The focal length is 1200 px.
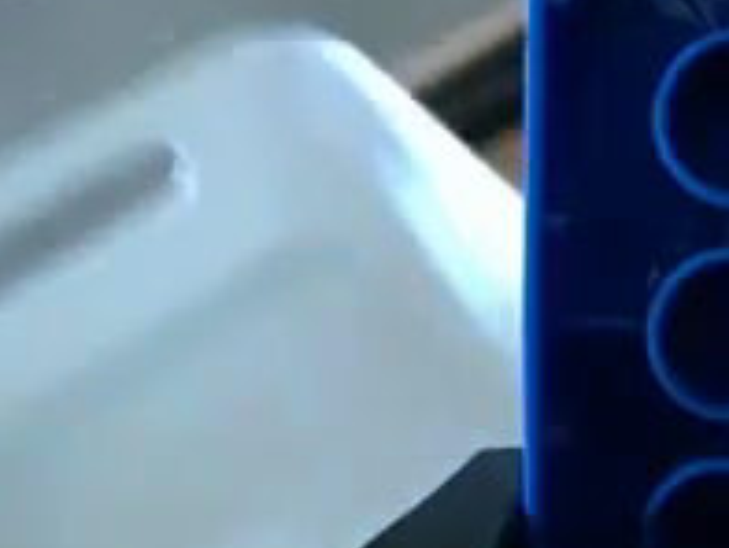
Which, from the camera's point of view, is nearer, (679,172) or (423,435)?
(679,172)

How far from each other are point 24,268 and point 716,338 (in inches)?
9.12

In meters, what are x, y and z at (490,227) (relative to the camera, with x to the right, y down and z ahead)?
(0.028, -0.010, 0.263)

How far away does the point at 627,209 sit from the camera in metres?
0.086

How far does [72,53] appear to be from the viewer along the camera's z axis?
1722mm

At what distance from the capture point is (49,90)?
168.3 cm

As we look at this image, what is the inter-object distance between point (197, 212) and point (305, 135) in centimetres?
3.2

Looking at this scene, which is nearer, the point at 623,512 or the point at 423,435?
the point at 623,512

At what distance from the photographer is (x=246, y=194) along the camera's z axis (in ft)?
1.015

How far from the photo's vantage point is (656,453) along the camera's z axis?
0.088 m

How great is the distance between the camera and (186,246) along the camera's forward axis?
30.8 cm

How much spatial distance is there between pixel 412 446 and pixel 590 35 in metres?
0.225

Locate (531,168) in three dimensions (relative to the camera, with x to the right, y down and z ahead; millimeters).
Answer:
(12, -8, 86)

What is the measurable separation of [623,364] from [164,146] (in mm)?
212

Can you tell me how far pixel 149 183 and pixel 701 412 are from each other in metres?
0.227

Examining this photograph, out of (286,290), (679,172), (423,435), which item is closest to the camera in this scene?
(679,172)

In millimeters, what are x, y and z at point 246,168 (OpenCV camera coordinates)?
(-27, -25, 303)

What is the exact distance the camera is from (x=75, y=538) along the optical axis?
302 millimetres

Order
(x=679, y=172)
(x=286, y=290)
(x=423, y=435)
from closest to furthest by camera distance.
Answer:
(x=679, y=172) < (x=423, y=435) < (x=286, y=290)

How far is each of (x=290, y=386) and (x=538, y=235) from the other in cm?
23.6

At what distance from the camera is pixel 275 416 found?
0.313 metres

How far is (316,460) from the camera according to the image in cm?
30.4
